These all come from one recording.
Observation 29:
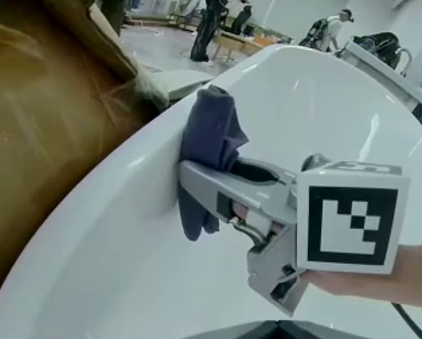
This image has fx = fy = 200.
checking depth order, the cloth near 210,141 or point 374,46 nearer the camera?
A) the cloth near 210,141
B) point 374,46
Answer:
A
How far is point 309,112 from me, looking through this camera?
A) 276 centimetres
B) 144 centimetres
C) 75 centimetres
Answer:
C
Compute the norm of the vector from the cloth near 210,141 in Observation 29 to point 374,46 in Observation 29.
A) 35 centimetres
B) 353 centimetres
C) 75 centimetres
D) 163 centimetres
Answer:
D
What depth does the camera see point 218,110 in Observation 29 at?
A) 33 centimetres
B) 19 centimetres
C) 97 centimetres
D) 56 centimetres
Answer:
B
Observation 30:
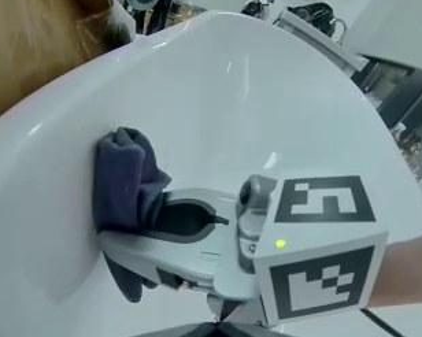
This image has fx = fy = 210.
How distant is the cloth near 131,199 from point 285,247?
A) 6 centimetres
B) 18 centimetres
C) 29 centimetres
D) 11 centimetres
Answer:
D
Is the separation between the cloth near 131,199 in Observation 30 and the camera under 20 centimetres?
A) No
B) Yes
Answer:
B
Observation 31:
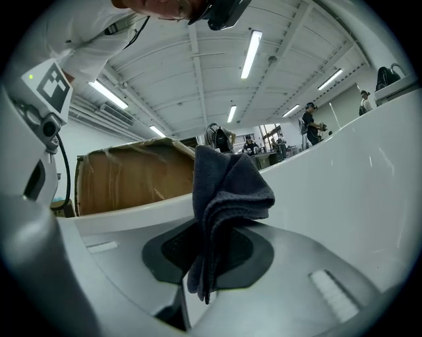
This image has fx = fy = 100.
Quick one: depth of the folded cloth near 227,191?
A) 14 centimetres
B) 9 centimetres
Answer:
B
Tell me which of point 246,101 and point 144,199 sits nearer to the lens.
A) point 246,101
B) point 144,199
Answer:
B
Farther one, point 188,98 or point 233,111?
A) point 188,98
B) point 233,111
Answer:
B
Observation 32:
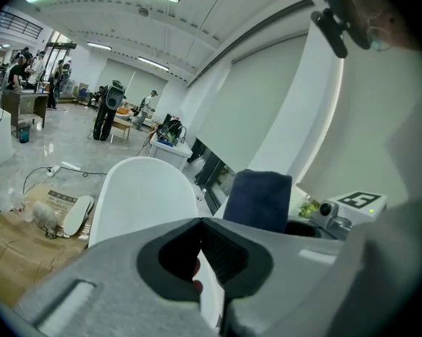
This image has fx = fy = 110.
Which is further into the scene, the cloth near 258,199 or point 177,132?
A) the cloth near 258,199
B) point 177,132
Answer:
B
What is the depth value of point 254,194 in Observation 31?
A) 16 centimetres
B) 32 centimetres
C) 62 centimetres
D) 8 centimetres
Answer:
D
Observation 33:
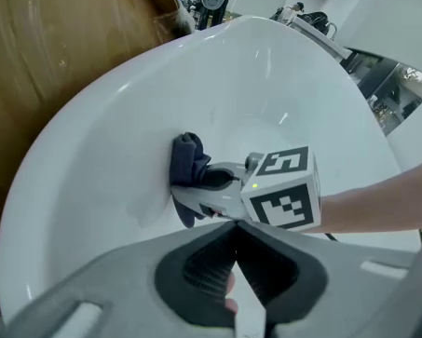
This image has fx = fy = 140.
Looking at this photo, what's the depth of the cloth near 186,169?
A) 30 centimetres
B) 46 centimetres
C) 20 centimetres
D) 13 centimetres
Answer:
C
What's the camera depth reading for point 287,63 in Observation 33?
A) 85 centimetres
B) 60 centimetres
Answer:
B
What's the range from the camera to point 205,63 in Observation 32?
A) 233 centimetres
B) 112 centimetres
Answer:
A
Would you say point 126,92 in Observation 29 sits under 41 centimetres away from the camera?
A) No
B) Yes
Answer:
B
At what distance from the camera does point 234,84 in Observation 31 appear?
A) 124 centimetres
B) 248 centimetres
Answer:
B
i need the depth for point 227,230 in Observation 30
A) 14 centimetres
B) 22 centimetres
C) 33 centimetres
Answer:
A
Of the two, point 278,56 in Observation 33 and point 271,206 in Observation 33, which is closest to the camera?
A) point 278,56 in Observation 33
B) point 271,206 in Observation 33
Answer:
B
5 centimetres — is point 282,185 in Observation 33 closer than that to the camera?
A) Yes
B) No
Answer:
B
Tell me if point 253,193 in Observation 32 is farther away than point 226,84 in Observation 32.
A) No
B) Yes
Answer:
A
